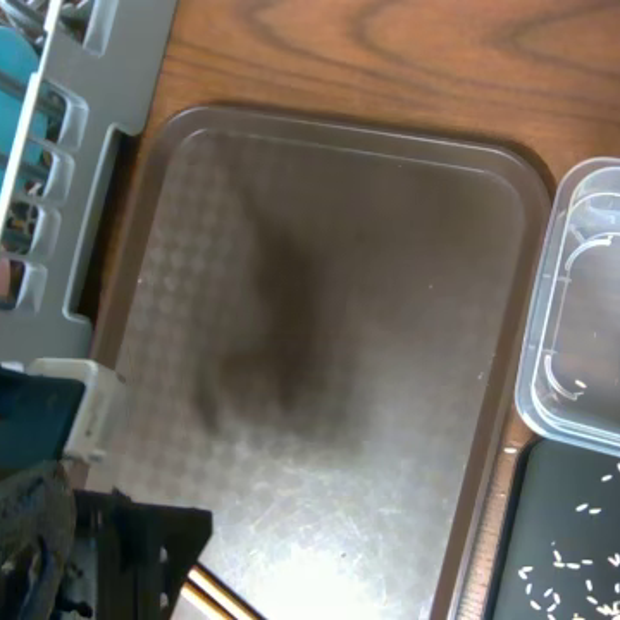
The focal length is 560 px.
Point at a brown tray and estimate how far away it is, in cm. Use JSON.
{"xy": [317, 291], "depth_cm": 39.6}
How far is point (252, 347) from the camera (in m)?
0.406
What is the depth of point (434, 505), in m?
0.360
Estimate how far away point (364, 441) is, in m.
0.377
